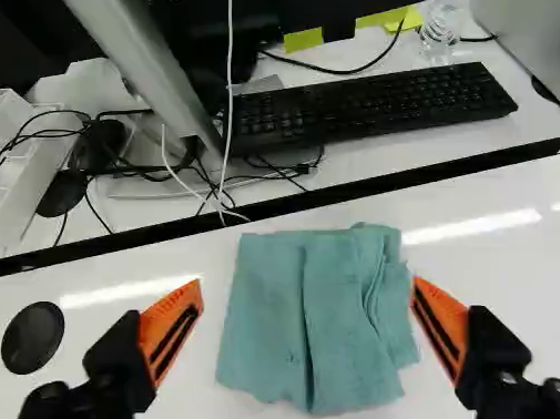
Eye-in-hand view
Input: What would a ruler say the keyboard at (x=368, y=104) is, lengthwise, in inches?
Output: That's around 16.5 inches.
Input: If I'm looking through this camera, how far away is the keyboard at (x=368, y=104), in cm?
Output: About 40.0 centimeters.
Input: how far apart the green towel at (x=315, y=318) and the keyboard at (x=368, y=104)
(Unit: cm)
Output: Close to 31.9 centimeters.
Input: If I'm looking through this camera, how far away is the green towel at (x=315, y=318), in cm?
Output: 29.0 centimeters, roughly.
